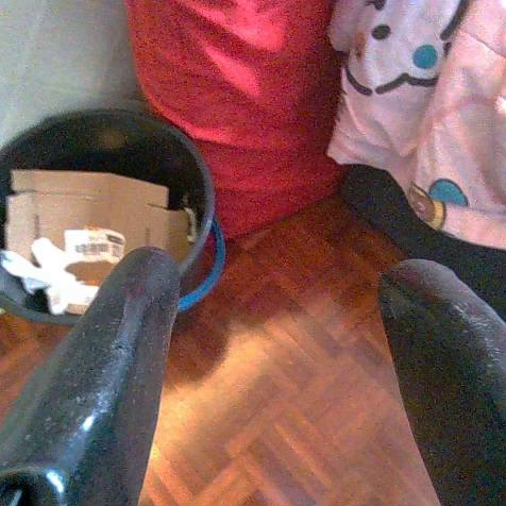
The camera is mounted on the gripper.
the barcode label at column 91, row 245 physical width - 4.7 cm
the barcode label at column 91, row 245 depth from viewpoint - 63.1 cm
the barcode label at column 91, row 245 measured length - 8.1 cm
